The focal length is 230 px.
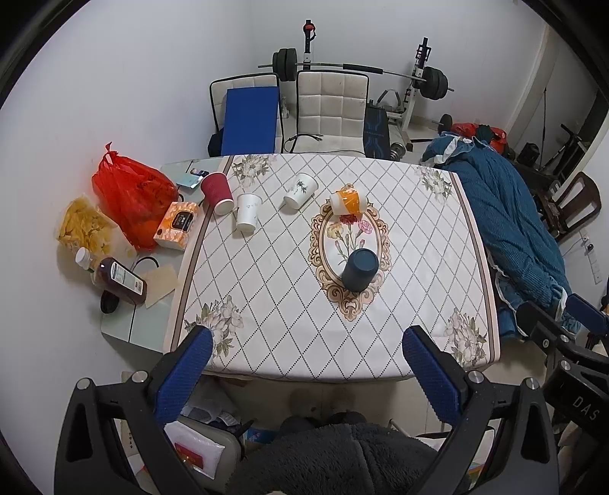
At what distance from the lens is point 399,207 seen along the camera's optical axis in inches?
25.43

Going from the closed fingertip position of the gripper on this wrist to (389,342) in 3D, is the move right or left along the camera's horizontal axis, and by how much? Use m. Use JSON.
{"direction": "right", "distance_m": 0.189}

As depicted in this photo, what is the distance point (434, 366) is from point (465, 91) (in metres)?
2.82

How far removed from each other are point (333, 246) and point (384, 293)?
0.567ft

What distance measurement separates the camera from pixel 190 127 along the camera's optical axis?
91.3 cm

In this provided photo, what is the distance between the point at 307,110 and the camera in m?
1.14

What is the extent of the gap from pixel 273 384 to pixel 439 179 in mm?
1183

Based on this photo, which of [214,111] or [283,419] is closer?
[283,419]

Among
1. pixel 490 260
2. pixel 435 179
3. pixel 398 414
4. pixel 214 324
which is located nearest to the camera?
pixel 214 324

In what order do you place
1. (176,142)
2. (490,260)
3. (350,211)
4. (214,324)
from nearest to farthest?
(214,324) < (350,211) < (176,142) < (490,260)

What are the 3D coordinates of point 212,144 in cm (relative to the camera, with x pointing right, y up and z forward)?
(-53.2, 65.0, 114.2)

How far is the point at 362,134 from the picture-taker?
123.7 cm

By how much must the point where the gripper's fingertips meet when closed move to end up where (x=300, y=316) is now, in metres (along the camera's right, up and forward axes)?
(-0.012, -0.095, 0.379)

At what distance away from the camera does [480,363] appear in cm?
43.0

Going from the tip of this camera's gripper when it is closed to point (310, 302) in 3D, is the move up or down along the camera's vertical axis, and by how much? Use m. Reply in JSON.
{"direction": "down", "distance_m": 0.065}

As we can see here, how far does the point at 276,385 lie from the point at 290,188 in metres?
0.95

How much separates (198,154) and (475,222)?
1.29m

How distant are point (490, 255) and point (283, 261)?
1.26 meters

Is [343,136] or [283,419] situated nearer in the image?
[283,419]

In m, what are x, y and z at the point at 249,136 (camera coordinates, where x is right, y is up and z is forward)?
(-0.300, 0.641, 1.088)

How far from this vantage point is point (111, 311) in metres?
0.49

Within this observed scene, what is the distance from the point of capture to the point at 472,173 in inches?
49.52

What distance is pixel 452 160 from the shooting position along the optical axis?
4.535ft

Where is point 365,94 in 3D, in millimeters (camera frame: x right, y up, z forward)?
(328, 895, 1016)

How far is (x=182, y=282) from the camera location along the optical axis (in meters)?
0.55

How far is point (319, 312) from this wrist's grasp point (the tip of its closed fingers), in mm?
394
